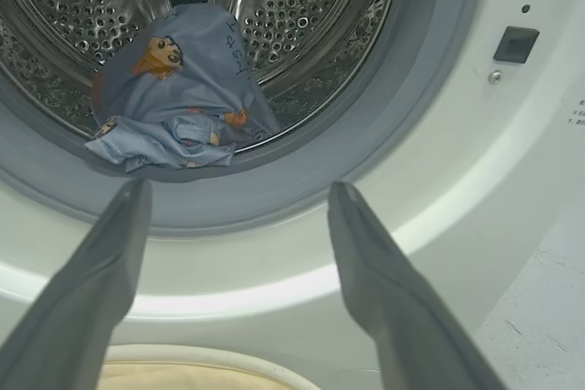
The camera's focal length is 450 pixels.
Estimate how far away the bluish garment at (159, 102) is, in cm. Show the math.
Real size ≈ 14.8 cm
Opposite edges: (100, 127), (249, 66)
Size in the image = √((249 − 100)² + (127 − 66)²) = 161 px
Depth = focal length × real size / size in the image = 450 × 14.8 / 161 = 41.4 cm
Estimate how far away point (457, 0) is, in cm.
25.1
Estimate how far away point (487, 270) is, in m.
0.383
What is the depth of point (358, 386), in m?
0.494
